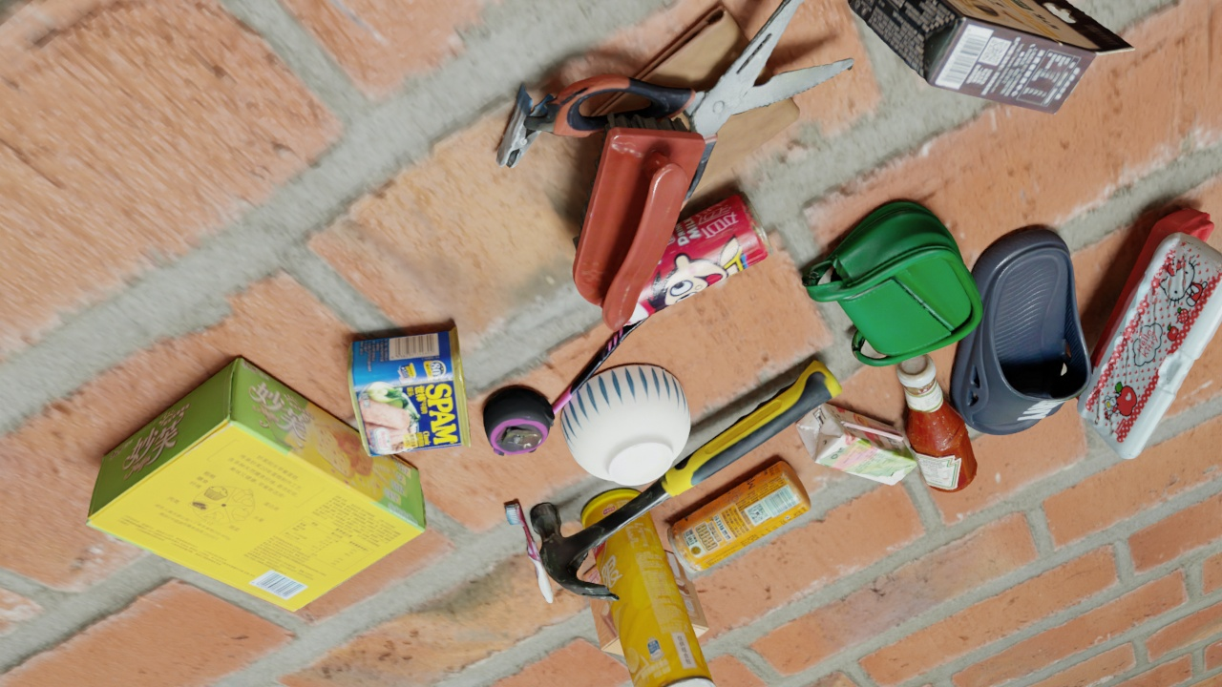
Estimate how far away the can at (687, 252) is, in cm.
65.8
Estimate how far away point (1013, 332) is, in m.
0.782
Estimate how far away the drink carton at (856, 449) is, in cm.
87.6
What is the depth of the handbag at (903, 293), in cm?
73.1
